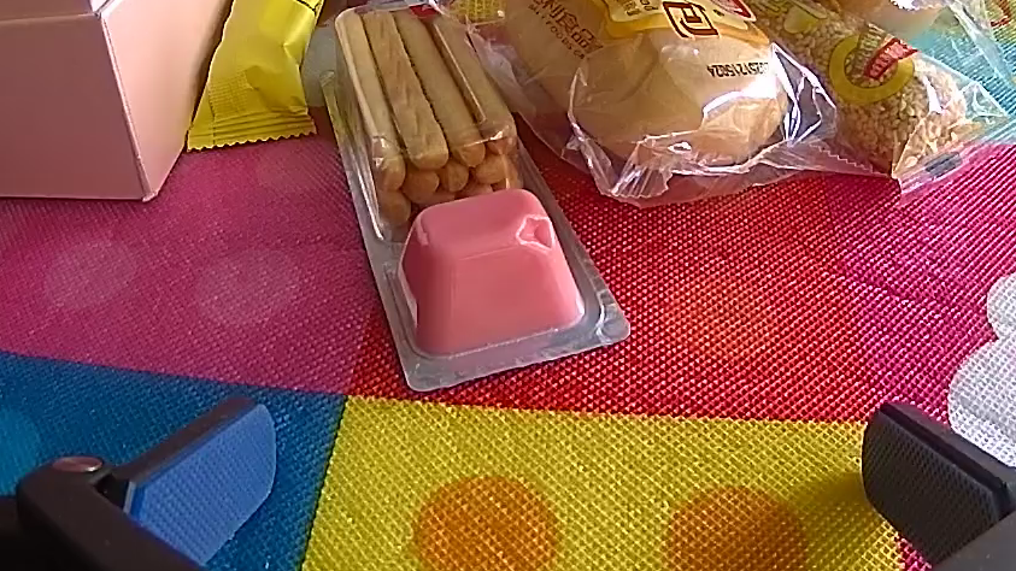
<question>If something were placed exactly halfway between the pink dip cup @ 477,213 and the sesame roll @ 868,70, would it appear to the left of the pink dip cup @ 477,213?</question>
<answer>no</answer>
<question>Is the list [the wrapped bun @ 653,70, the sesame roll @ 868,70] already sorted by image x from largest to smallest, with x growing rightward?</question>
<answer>no</answer>
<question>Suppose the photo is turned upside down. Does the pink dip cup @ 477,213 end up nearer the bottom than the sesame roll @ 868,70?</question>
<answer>no</answer>
